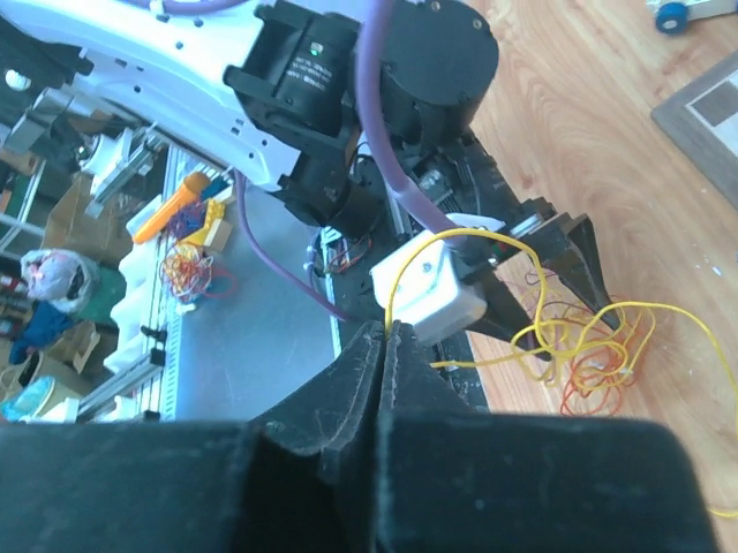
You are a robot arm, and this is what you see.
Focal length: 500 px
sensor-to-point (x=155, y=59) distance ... 325 mm
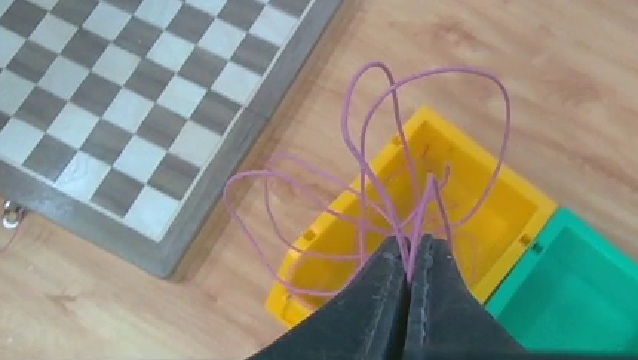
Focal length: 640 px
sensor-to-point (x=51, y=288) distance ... 522 mm
